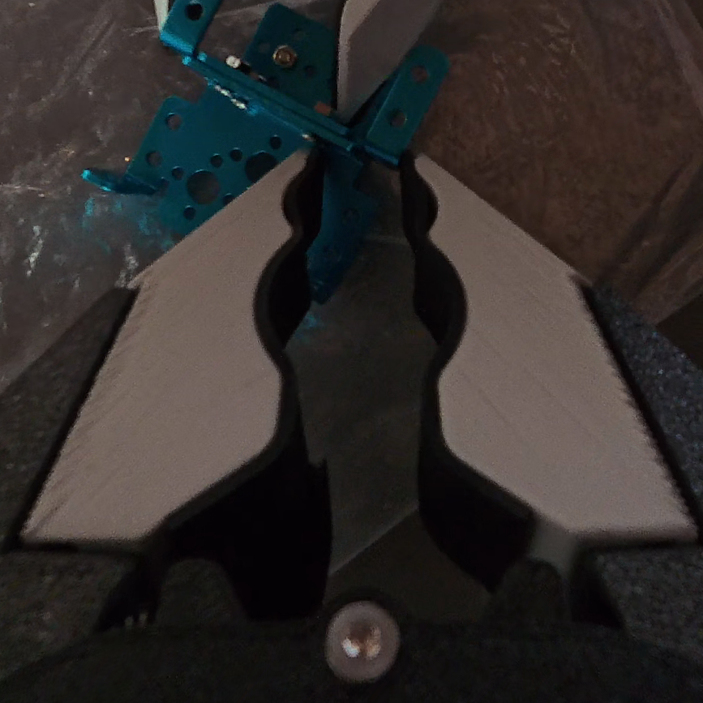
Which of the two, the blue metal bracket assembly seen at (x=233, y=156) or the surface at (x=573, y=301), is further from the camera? The blue metal bracket assembly seen at (x=233, y=156)
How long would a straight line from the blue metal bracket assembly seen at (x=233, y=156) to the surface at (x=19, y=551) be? 4.2 inches
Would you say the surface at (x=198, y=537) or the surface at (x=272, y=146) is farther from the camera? The surface at (x=272, y=146)
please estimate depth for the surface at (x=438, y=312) 4.2 inches
